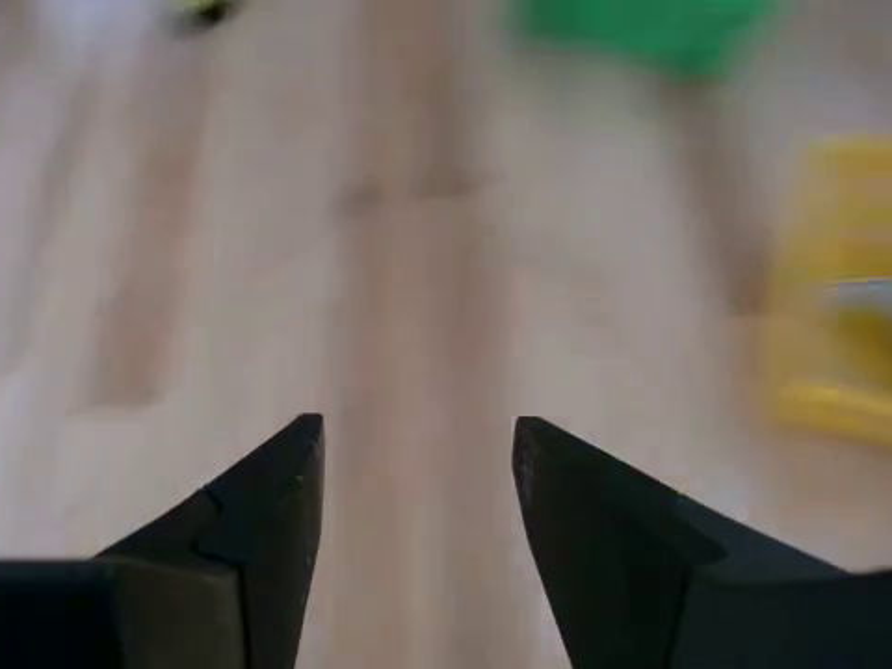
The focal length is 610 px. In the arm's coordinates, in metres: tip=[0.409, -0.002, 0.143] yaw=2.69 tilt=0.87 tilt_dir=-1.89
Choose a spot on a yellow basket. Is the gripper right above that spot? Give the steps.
Yellow basket: at (879, 242)
Where the gripper would land: (451, 566)
Offset right in the image ≈ 0.193 m
Offset up in the image ≈ 0.125 m
Image right, in the arm's axes = (cos(yaw), sin(yaw)) = (cos(2.69), sin(2.69)) = (-0.900, 0.436)
Image up, in the arm's axes = (-sin(yaw), cos(yaw)) = (-0.436, -0.900)
Move = offset right · image right + offset up · image up = 0.193 · (-0.900, 0.436) + 0.125 · (-0.436, -0.900) = (-0.228, -0.028) m
Goal = tip + move = (0.409, -0.002) + (-0.228, -0.028) = (0.181, -0.030) m
Distance to move = √((-0.228)² + (-0.028)²) = 0.230 m
Lined up (within 0.02 m)? 0.230 ≥ 0.02, so no
